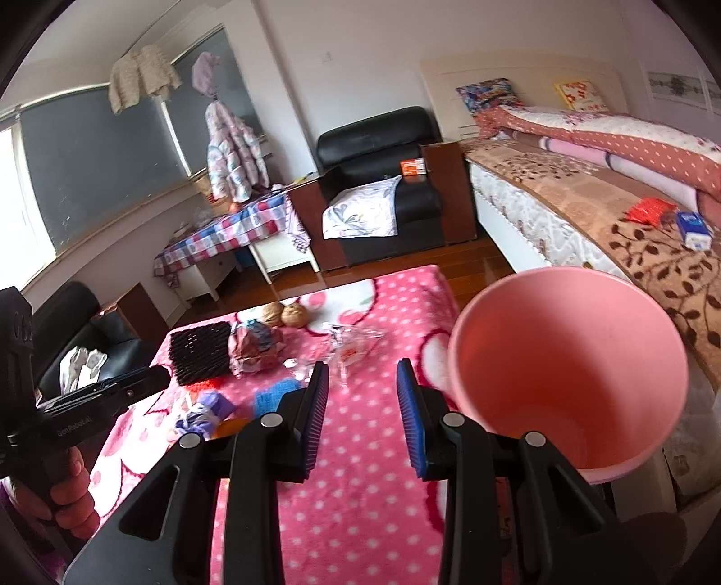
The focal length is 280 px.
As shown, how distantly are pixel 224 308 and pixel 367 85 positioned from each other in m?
1.875

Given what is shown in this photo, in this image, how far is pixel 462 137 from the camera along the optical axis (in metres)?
1.530

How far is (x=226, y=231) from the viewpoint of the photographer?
154.3 cm

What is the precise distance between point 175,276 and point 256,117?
54.09 inches

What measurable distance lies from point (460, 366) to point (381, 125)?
1.810 metres

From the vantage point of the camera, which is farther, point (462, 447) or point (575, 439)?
point (575, 439)

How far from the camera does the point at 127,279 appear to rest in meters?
1.437

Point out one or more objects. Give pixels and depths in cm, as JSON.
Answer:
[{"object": "bin", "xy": [568, 378], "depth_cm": 28.2}]

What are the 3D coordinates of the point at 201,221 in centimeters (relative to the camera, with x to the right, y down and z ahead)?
(-127.9, -60.1, 190.0)

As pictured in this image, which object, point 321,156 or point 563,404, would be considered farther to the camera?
point 321,156

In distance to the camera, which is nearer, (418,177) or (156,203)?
(418,177)

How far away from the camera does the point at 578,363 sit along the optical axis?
10.40 inches

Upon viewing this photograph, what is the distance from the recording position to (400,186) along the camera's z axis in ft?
4.436

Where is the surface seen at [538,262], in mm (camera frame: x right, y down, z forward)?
(502, -98, 670)

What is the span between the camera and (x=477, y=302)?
0.245 meters

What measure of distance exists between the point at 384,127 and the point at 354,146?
240 mm

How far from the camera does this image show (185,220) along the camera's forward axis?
2.022 m

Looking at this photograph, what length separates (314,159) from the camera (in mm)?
1839
